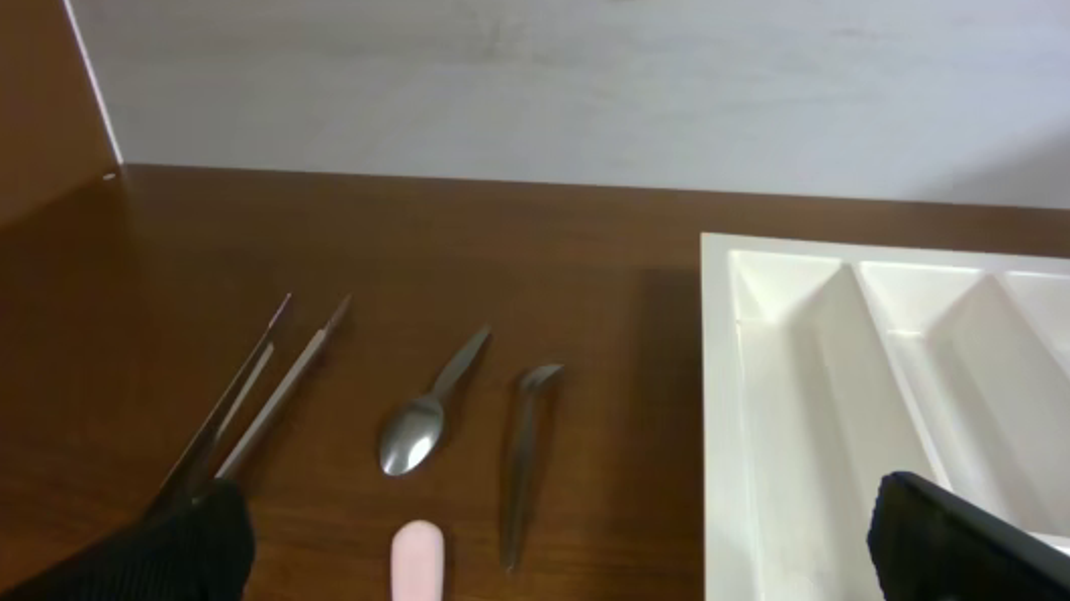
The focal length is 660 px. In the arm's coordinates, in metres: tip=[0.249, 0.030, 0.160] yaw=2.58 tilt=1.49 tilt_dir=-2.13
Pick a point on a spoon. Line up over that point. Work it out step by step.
Spoon: at (413, 430)
Where the gripper would land: below the image
Error right in the image ≈ -0.078 m
Error up in the image ≈ 0.185 m
Image right, in the arm's axes = (cos(yaw), sin(yaw)) = (cos(2.58), sin(2.58)) = (-0.846, 0.533)
Image up, in the arm's axes = (-sin(yaw), cos(yaw)) = (-0.533, -0.846)
Move = error right × image right + error up × image up = -0.078 × (-0.846, 0.533) + 0.185 × (-0.533, -0.846) = (-0.033, -0.198) m
New position = tip + move = (0.249, 0.030) + (-0.033, -0.198) = (0.216, -0.168) m
Length of the move = √((-0.033)² + (-0.198)²) = 0.201 m
Lined up before the move (within 0.02 m)? 0.201 ≥ 0.02, so no
